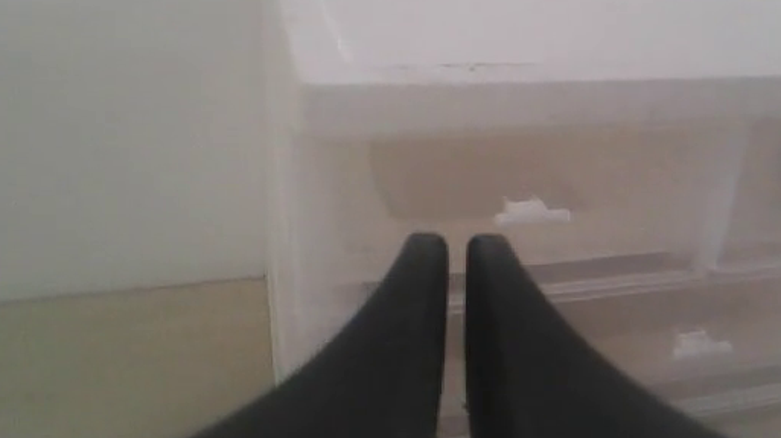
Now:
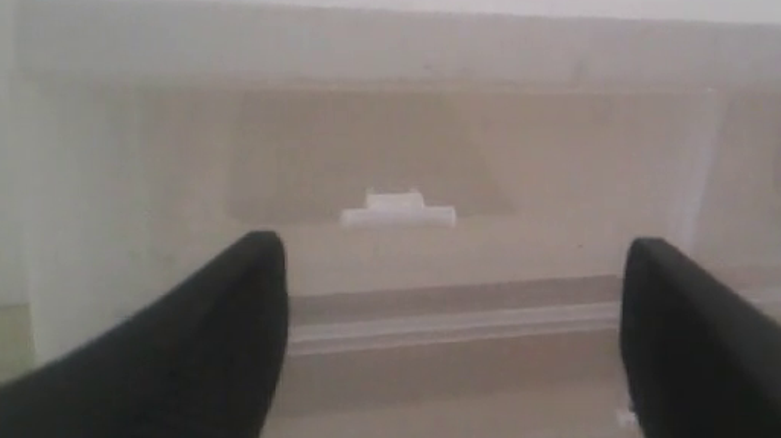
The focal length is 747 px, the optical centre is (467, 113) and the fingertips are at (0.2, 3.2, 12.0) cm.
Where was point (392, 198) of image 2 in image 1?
[523, 204]
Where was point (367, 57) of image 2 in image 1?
[517, 113]
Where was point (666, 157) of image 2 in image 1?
[705, 167]
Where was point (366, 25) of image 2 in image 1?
[517, 93]
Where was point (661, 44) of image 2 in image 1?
[708, 93]
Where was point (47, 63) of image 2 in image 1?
[322, 129]
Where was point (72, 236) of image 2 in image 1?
[312, 235]
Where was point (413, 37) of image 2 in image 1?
[545, 99]
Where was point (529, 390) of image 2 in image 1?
[608, 336]
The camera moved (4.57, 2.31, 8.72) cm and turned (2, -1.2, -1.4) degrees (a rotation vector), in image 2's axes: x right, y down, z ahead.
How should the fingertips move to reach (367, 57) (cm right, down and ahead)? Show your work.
Match in image 1: (517, 113)
Lens distortion: small
Without the rotation = (517, 113) rotated by (-2, 1.2, 1.4) degrees = (532, 141)
Shift in x = 532 - 367 = 165 px
Pixels from centre = 532 - 467 = 65 px
Depth = (focal length * move right - pixels from centre * move ahead) / shift = (747 * 4.57 - 65 * 8.72) / 165 = (3413.79 - 566.8) / 165 = 2846.99 / 165 = 17.3 cm
Right of the camera = (x - centre x) * depth / focal length = (367 - 467) * 17.3 / 747 = -2.3 cm
Down from the camera = (y - centre y) * depth / focal length = (57 - 113) * 17.3 / 747 = -1.3 cm
From the fingertips = (right, down, depth) - fingertips = (-2.3, -1.3, 17.3) - (0.2, 3.2, 12.0) = (-2.5, -4.5, 5.3) cm
Between the fingers? no
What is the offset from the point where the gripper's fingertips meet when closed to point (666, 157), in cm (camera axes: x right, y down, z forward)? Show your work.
Match in image 1: (705, 167)
Lens distortion: small
Without the rotation = (705, 167) rotated by (-2, 1.2, 1.4) degrees = (721, 200)
Shift in x = 721 - 666 = 55 px
Pixels from centre = 721 - 467 = 254 px
Depth = (focal length * move right - pixels from centre * move ahead) / shift = (747 * 4.57 - 254 * 8.72) / 55 = (3413.79 - 2214.88) / 55 = 1198.91 / 55 = 21.8 cm
Right of the camera = (x - centre x) * depth / focal length = (666 - 467) * 21.8 / 747 = 5.8 cm
Down from the camera = (y - centre y) * depth / focal length = (157 - 113) * 21.8 / 747 = 1.3 cm
From the fingertips = (right, down, depth) - fingertips = (5.8, 1.3, 21.8) - (0.2, 3.2, 12.0) = (5.6, -1.9, 9.8) cm
Between the fingers? no
